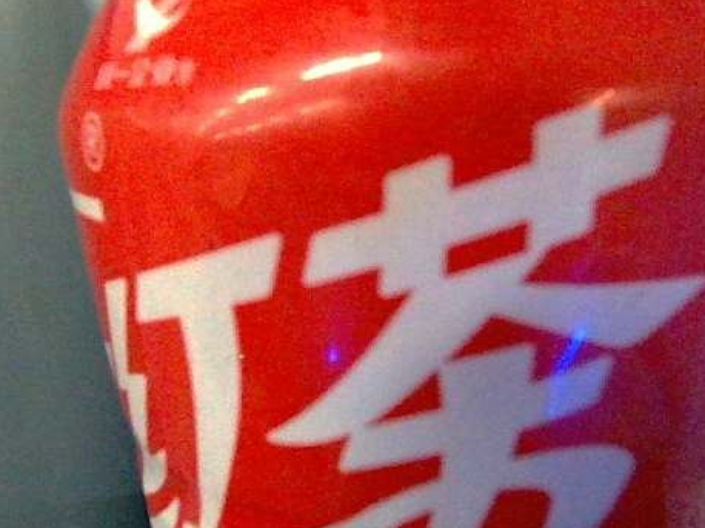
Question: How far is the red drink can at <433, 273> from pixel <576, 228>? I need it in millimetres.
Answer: approx. 17 mm

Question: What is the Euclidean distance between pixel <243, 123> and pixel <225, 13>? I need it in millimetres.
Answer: approx. 16 mm

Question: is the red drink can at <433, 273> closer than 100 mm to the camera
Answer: yep

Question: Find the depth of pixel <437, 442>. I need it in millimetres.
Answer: approx. 71 mm

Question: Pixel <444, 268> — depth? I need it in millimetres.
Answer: approx. 71 mm

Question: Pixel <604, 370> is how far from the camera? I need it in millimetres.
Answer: approx. 73 mm

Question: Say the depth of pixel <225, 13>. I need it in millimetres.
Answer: approx. 77 mm

